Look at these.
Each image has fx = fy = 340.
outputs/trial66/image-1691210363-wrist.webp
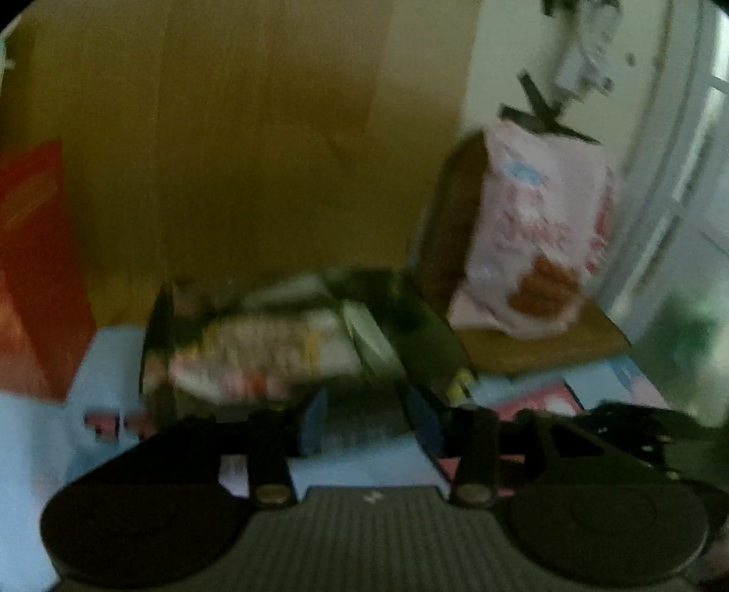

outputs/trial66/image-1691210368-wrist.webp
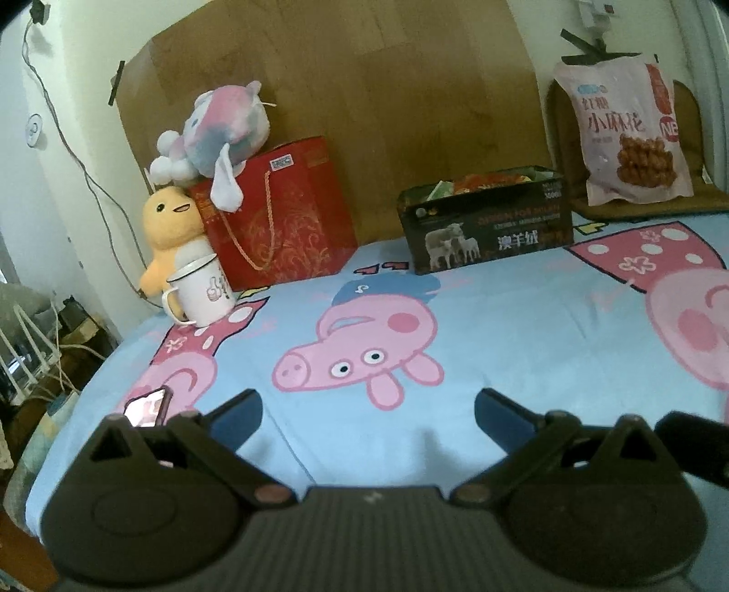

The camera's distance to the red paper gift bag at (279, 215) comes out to 45.7 cm.
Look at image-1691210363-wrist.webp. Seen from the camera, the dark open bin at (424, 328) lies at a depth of 24.4 cm.
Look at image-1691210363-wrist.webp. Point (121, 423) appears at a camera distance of 19.9 cm.
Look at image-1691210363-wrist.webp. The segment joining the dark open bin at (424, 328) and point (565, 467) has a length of 18.4 cm.
